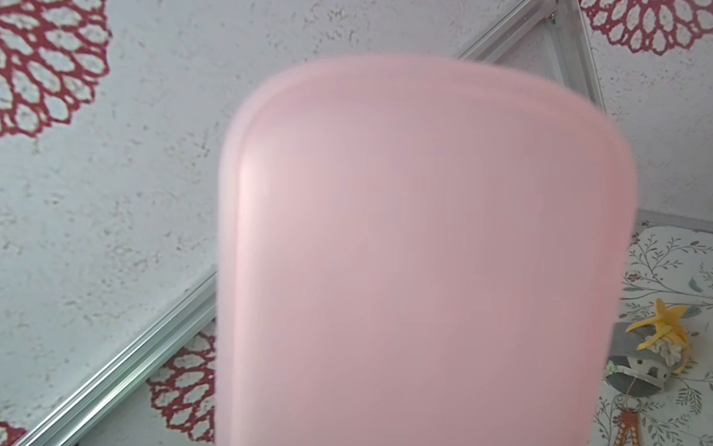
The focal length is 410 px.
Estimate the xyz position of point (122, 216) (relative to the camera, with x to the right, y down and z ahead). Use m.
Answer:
(-0.216, -0.003, 0.396)

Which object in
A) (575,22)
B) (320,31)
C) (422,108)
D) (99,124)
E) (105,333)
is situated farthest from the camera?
(575,22)

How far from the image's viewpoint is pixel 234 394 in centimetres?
7.3

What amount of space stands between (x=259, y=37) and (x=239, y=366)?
0.41 m

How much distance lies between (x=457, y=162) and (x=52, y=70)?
408 millimetres

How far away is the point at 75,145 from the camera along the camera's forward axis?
0.37m

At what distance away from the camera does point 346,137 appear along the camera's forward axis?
0.07 m

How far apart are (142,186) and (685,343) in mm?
608

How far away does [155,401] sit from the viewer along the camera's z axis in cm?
43.7

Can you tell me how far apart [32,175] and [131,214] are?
0.250ft

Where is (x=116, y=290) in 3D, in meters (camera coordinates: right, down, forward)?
(-0.230, 0.062, 0.403)

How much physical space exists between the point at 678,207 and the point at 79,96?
2.554ft

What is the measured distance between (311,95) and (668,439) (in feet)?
1.78

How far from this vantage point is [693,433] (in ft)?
1.30

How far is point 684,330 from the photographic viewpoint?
0.48 meters

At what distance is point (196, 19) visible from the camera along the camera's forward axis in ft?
1.30

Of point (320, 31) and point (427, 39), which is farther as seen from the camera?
point (427, 39)

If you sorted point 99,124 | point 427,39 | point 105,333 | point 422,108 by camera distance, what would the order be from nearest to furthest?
point 422,108 → point 99,124 → point 105,333 → point 427,39

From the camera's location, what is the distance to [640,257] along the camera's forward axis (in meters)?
0.60

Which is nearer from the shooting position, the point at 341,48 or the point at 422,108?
the point at 422,108

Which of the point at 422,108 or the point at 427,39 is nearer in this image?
the point at 422,108

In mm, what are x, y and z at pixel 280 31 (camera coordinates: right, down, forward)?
(-74, -177, 430)

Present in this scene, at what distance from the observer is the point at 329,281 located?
2.71 inches
